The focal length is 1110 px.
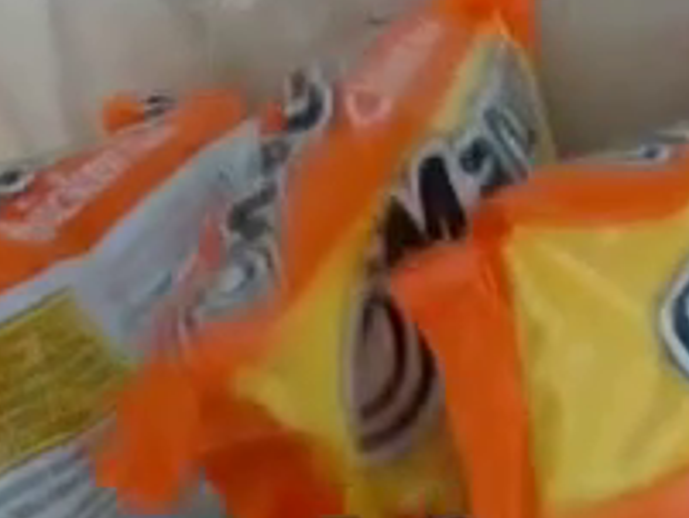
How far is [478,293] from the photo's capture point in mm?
112

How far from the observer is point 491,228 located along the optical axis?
0.115m

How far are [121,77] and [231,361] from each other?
107 millimetres

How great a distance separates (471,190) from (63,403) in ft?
0.166

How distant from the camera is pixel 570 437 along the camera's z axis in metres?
0.115

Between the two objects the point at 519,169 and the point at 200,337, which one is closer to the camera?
the point at 200,337

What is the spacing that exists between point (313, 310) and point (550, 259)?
0.025 meters

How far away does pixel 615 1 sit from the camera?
19.3 cm

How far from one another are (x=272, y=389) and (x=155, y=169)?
1.32 inches

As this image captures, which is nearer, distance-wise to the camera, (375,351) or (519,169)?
(375,351)

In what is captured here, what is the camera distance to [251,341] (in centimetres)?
10.6

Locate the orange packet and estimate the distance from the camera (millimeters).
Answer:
(378, 488), 111 millimeters

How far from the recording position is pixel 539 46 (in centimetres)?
19.6

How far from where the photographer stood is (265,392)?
0.105m

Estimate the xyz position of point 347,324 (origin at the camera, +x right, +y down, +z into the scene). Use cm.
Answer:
(0.0, 0.7, 11.0)

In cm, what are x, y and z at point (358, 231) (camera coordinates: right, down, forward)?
(0.1, -0.3, 11.4)

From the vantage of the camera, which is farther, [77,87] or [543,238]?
[77,87]

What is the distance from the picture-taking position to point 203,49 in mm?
197
